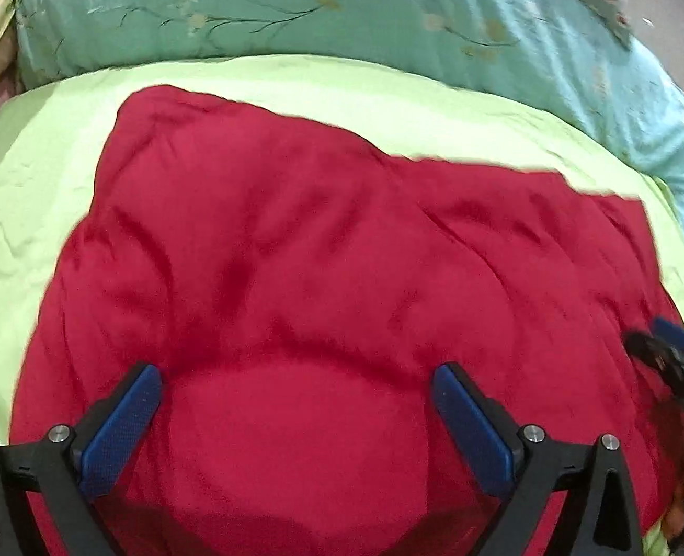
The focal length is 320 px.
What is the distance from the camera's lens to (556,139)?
428mm

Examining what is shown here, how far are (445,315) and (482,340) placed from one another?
0.065ft

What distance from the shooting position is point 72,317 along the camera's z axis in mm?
93

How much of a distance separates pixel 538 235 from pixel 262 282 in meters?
0.158

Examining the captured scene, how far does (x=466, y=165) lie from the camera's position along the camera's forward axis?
0.609 feet

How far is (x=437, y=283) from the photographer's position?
0.433ft

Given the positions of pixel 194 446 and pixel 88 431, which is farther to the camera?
pixel 194 446

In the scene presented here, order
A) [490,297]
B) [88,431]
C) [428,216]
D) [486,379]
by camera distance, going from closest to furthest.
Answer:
1. [88,431]
2. [486,379]
3. [490,297]
4. [428,216]

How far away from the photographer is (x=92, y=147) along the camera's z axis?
0.252 metres

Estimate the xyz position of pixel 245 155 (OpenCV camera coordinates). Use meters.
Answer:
(-0.042, -0.055, 0.133)

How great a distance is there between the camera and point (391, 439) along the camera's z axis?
0.328ft

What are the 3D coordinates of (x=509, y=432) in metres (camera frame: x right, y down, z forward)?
(0.046, 0.040, 0.071)

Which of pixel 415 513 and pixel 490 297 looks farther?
pixel 490 297

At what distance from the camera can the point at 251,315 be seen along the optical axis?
0.360 feet

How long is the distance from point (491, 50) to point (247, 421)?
56.3 cm

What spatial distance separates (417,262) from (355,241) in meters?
0.028

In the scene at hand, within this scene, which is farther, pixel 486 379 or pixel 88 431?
pixel 486 379

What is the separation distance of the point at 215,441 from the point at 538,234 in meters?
0.192

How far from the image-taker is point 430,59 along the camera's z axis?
1.308 feet

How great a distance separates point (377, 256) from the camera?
129 mm

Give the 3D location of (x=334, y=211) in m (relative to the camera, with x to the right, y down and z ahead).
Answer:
(-0.003, -0.028, 0.135)

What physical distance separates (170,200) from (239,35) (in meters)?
0.382

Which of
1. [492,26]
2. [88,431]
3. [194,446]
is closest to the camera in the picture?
[88,431]
